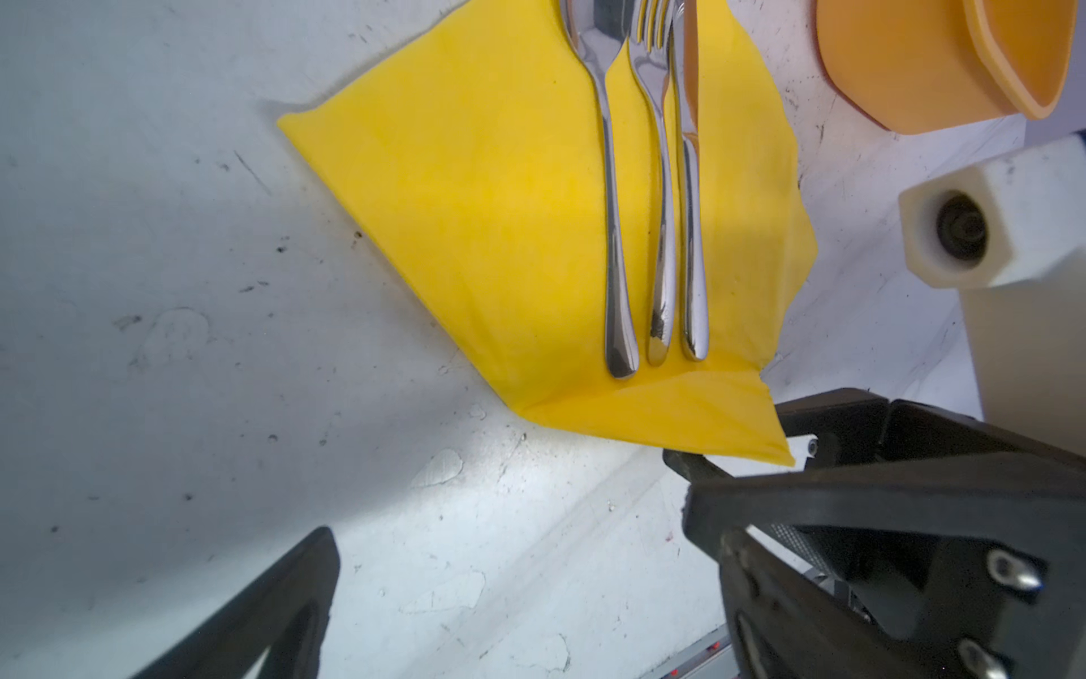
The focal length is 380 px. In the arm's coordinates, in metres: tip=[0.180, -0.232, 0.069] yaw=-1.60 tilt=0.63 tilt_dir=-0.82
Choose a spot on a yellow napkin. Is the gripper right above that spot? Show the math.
Yellow napkin: pixel (454, 147)
Where the gripper would land: (464, 477)
Error right in the picture ≈ -0.004 m
Error up in the picture ≈ 0.108 m
Picture right, in the arm's axes = (cos(yaw), sin(yaw)) = (cos(-1.60), sin(-1.60)) = (-0.029, -1.000)
Picture up, in the arm's axes = (-sin(yaw), cos(yaw)) = (1.000, -0.029)
Move = error right × picture right + error up × picture up = -0.004 × (-0.029, -1.000) + 0.108 × (1.000, -0.029) = (0.108, 0.001) m
Target = tip + move = (0.180, -0.232) + (0.108, 0.001) = (0.288, -0.231) m
Distance to move = √(0.108² + 0.001²) = 0.108 m
Lined up (within 0.02 m)? 0.108 ≥ 0.02, so no
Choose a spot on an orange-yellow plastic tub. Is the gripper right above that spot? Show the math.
Orange-yellow plastic tub: pixel (936, 64)
Where the gripper would land: (464, 477)
Error right in the picture ≈ 0.220 m
Error up in the picture ≈ 0.169 m
Picture right, in the arm's axes = (cos(yaw), sin(yaw)) = (cos(-1.60), sin(-1.60)) = (-0.029, -1.000)
Picture up, in the arm's axes = (-sin(yaw), cos(yaw)) = (1.000, -0.029)
Move = error right × picture right + error up × picture up = 0.220 × (-0.029, -1.000) + 0.169 × (1.000, -0.029) = (0.163, -0.225) m
Target = tip + move = (0.180, -0.232) + (0.163, -0.225) = (0.343, -0.457) m
Distance to move = √(0.163² + (-0.225)²) = 0.278 m
Lined up (within 0.02 m)? 0.278 ≥ 0.02, so no
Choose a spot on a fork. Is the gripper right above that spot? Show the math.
Fork: pixel (650, 24)
Where the gripper would land: (464, 477)
Error right in the picture ≈ 0.080 m
Error up in the picture ≈ 0.170 m
Picture right, in the arm's axes = (cos(yaw), sin(yaw)) = (cos(-1.60), sin(-1.60)) = (-0.029, -1.000)
Picture up, in the arm's axes = (-sin(yaw), cos(yaw)) = (1.000, -0.029)
Move = error right × picture right + error up × picture up = 0.080 × (-0.029, -1.000) + 0.170 × (1.000, -0.029) = (0.168, -0.085) m
Target = tip + move = (0.180, -0.232) + (0.168, -0.085) = (0.348, -0.317) m
Distance to move = √(0.168² + (-0.085)²) = 0.188 m
Lined up (within 0.02 m)? 0.188 ≥ 0.02, so no
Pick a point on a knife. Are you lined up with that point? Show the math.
Knife: pixel (684, 29)
Where the gripper would land: (464, 477)
Error right in the picture ≈ 0.100 m
Error up in the picture ≈ 0.174 m
Picture right, in the arm's axes = (cos(yaw), sin(yaw)) = (cos(-1.60), sin(-1.60)) = (-0.029, -1.000)
Picture up, in the arm's axes = (-sin(yaw), cos(yaw)) = (1.000, -0.029)
Move = error right × picture right + error up × picture up = 0.100 × (-0.029, -1.000) + 0.174 × (1.000, -0.029) = (0.171, -0.105) m
Target = tip + move = (0.180, -0.232) + (0.171, -0.105) = (0.351, -0.337) m
Distance to move = √(0.171² + (-0.105)²) = 0.201 m
Lined up (within 0.02 m)? 0.201 ≥ 0.02, so no
